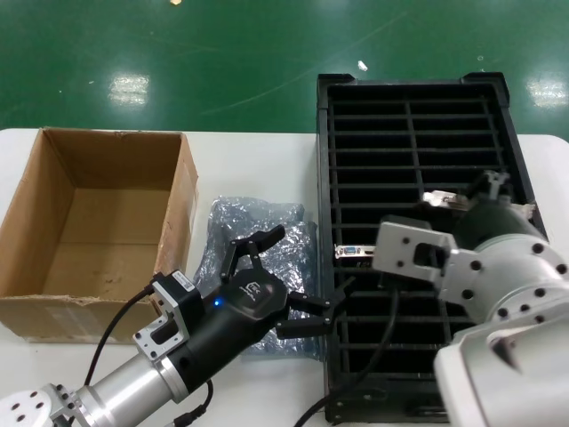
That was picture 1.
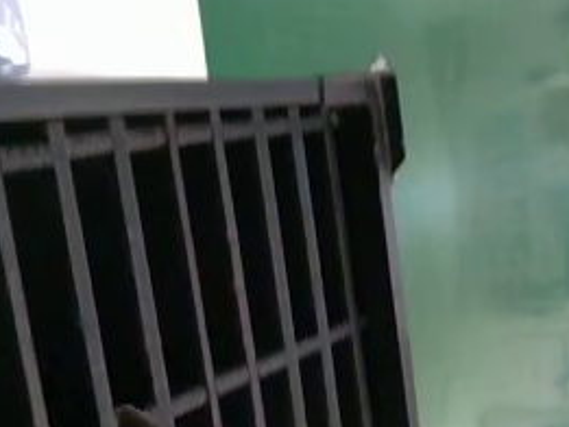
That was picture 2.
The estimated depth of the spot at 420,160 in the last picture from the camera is 262 centimeters.
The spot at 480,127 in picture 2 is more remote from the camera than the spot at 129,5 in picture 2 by 244 centimeters.
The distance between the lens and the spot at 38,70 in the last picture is 51 centimeters.
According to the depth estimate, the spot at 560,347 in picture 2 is 365 centimeters from the camera.
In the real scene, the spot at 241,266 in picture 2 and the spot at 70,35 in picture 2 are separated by 19 centimeters, point to point.
